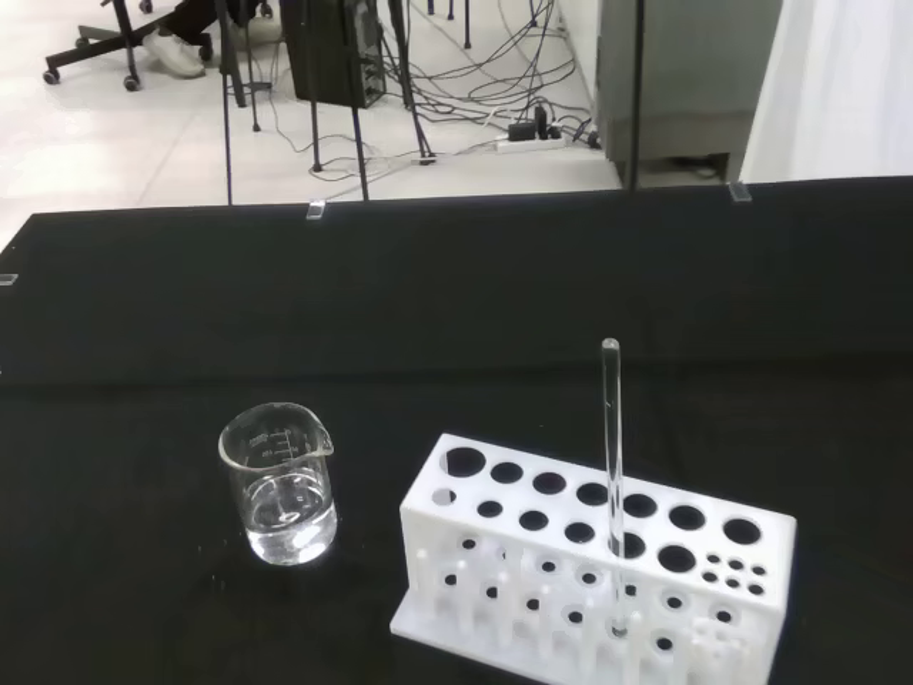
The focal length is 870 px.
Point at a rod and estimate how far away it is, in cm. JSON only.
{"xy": [614, 457], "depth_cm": 45.1}
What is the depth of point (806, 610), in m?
0.57
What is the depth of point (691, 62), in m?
2.30
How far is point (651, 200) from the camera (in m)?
1.02
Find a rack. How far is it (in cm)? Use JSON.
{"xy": [599, 572], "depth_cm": 50.8}
